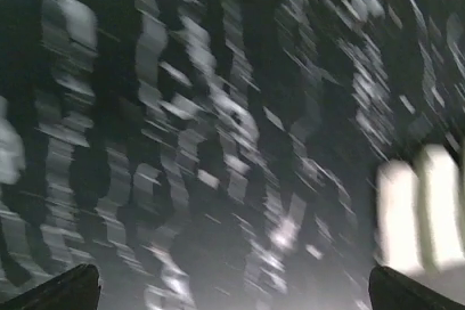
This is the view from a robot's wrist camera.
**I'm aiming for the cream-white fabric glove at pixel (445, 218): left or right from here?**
Going by the photo, right.

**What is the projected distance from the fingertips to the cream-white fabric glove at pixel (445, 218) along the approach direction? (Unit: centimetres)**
Approximately 13.2 centimetres.

